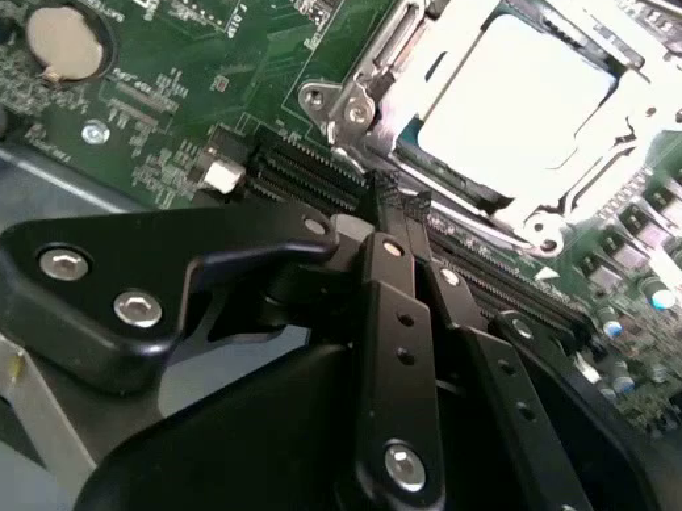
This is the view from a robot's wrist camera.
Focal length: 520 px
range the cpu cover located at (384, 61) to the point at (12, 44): 10.6cm
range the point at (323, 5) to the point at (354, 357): 10.0cm
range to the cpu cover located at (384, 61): 14.0cm
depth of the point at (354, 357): 8.4cm
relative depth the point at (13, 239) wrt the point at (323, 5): -6.7cm
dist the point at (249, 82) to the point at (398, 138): 4.7cm
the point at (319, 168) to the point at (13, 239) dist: 10.3cm
